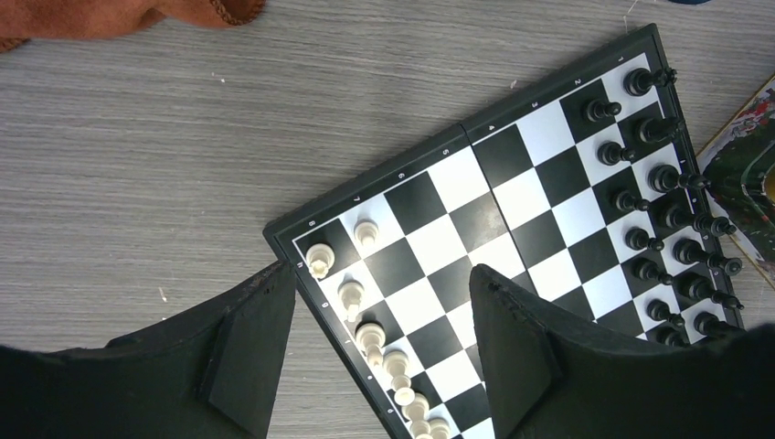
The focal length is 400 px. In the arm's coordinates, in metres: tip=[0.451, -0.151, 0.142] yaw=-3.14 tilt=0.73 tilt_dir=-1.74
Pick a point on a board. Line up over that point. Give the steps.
Board: at (491, 197)
Spot straight below the gripper: (358, 225)
Error right in the picture ≈ 0.087 m
Error up in the picture ≈ 0.017 m
Picture right, in the arm's axes = (cos(yaw), sin(yaw)) = (cos(-3.14), sin(-3.14)) = (-1.000, -0.002)
Picture up, in the arm's axes = (-sin(yaw), cos(yaw)) = (0.002, -1.000)
Move = error right * picture right + error up * picture up = 0.087 * (-1.000, -0.002) + 0.017 * (0.002, -1.000) = (-0.087, -0.017) m
New position = tip + move = (0.451, -0.151) + (-0.087, -0.017) = (0.364, -0.168) m
Length of the move = sqrt((-0.087)^2 + (-0.017)^2) = 0.089 m
Lined up to begin with (within 0.02 m)? 0.089 >= 0.02, so no
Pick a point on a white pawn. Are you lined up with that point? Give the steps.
White pawn: at (321, 251)
Spot straight below the gripper: (358, 225)
Error right in the picture ≈ -0.023 m
Error up in the picture ≈ -0.016 m
Picture right, in the arm's axes = (cos(yaw), sin(yaw)) = (cos(-3.14), sin(-3.14)) = (-1.000, -0.002)
Picture up, in the arm's axes = (-sin(yaw), cos(yaw)) = (0.002, -1.000)
Move = error right * picture right + error up * picture up = -0.023 * (-1.000, -0.002) + (-0.016) * (0.002, -1.000) = (0.023, 0.016) m
New position = tip + move = (0.451, -0.151) + (0.023, 0.016) = (0.474, -0.135) m
Length of the move = sqrt(0.023^2 + 0.016^2) = 0.028 m
Lined up (within 0.02 m)? 0.028 >= 0.02, so no
